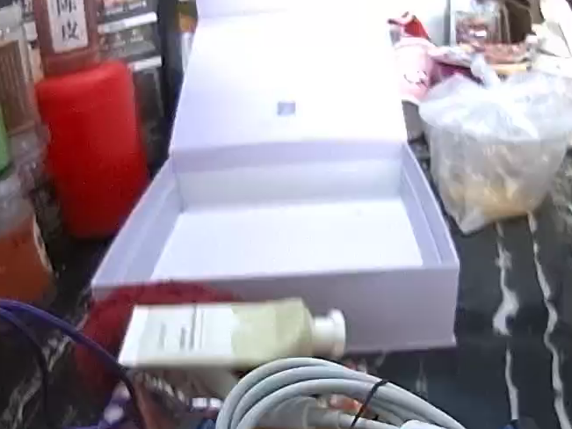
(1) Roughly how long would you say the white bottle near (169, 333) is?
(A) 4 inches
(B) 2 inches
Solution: A
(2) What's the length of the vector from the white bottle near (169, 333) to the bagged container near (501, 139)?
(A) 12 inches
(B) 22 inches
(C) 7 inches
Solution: A
